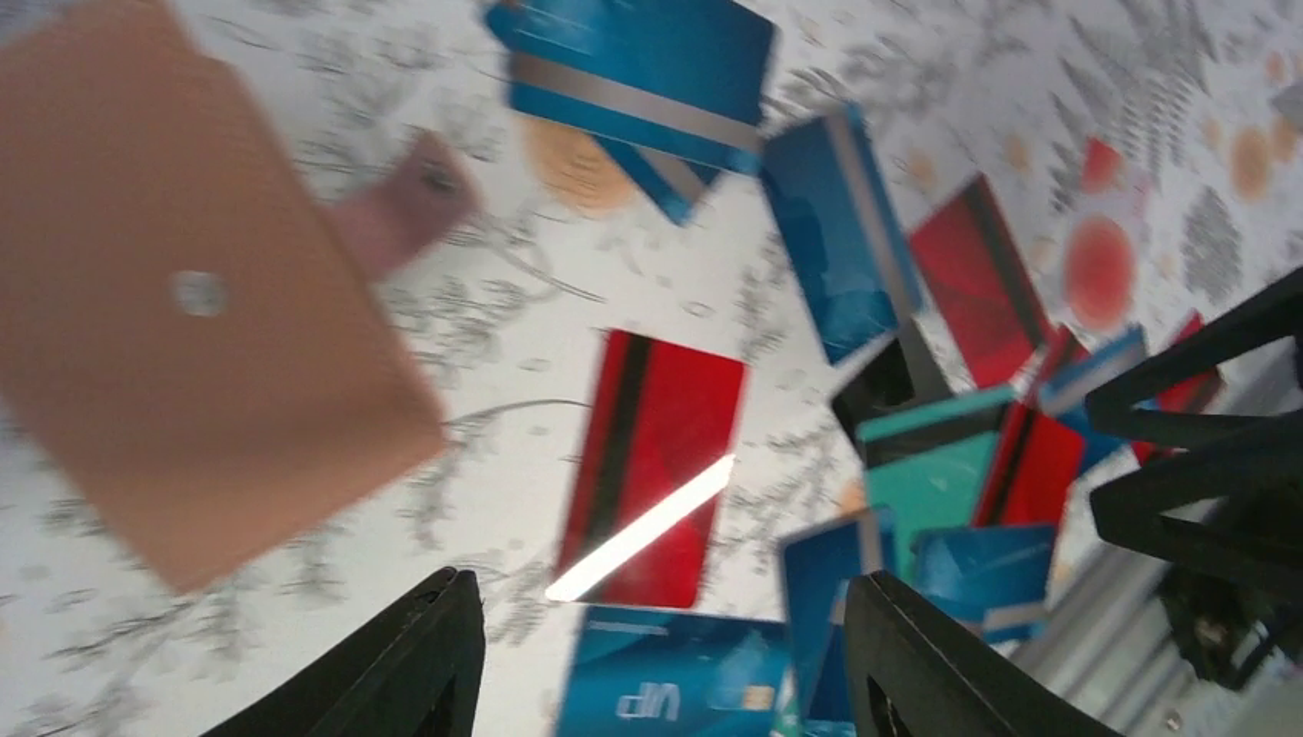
can you tell me if the blue card @ column 676, row 674 is down or up from the card holder @ column 214, row 387 in the picture?
Answer:
down
Imagine someone sliding the card holder @ column 214, row 387 over to the red card @ column 658, row 444. Right or left, in the image?
Answer:
right
What horizontal direction, left or right, takes the card holder @ column 214, row 387 to the blue card @ column 676, row 674 in this picture?
Answer:
right
